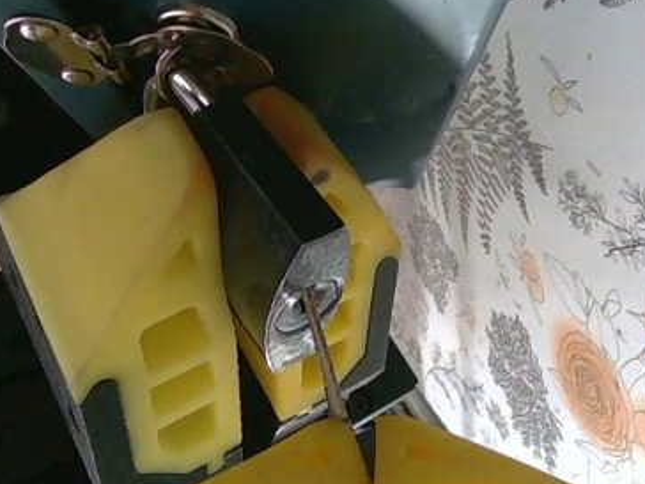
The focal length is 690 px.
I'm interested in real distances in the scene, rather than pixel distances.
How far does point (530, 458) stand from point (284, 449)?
0.747 feet

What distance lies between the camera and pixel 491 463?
76 millimetres

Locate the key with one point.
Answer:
[326, 378]

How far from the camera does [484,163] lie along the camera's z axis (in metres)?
0.244

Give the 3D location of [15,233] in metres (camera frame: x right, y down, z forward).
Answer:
(-0.045, -0.001, 0.103)

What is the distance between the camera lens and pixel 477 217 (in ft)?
0.876

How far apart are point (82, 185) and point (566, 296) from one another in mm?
157

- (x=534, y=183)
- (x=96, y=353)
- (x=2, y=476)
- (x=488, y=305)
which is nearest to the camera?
(x=96, y=353)

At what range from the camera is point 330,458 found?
0.263ft

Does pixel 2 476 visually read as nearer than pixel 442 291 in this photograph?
Yes

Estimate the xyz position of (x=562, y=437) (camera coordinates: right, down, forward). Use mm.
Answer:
(85, 69, 245)

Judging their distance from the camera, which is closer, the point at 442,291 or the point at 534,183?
the point at 534,183

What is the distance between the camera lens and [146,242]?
95 mm

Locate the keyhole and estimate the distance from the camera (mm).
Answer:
(316, 289), 103 mm

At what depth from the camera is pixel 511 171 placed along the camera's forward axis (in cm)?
22.4

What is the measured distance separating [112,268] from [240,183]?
0.021 meters

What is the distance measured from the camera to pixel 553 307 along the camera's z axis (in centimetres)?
22.1

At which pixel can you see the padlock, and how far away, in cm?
(275,229), 9.4 cm

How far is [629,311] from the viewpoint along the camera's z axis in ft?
0.581

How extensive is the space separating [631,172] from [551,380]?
10.3 centimetres
